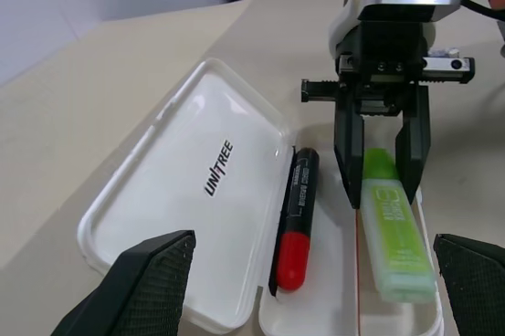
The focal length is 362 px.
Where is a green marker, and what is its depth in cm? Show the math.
Pixel: (394, 239)
Opposite edges: (365, 232), (416, 221)
Size in pixels = √((416 - 365)² + (232 - 221)²) = 52 px
Actual size ≈ 2.6 cm
Depth = focal length · actual size / size in pixels = 362 · 2.6 / 52 = 18.1 cm
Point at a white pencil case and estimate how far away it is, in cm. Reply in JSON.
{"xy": [220, 173], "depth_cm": 21.4}
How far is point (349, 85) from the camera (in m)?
0.21
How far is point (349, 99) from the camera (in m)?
0.21
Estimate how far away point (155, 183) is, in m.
0.17
